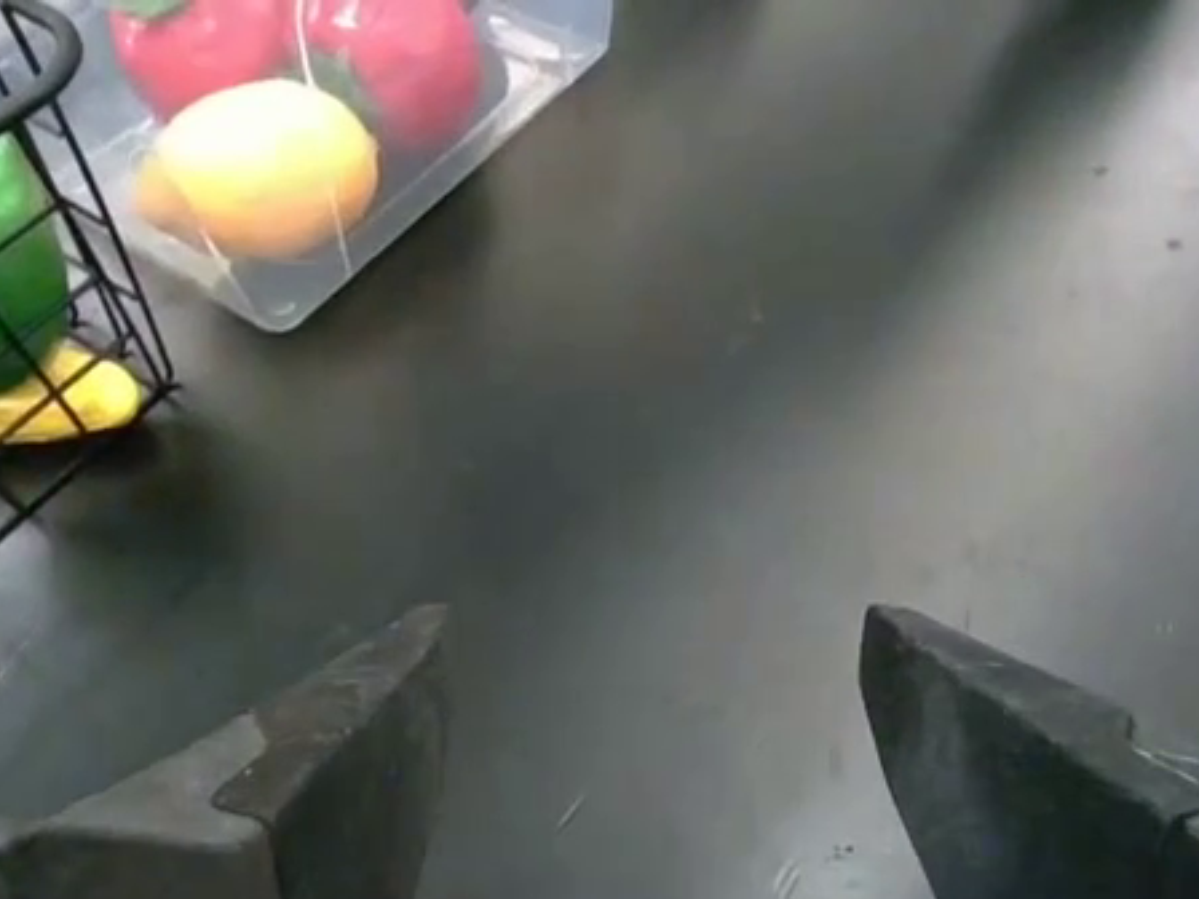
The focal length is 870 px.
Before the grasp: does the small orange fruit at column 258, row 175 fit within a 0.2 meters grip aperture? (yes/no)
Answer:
Yes
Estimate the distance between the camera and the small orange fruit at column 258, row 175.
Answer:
Approx. 0.254 meters
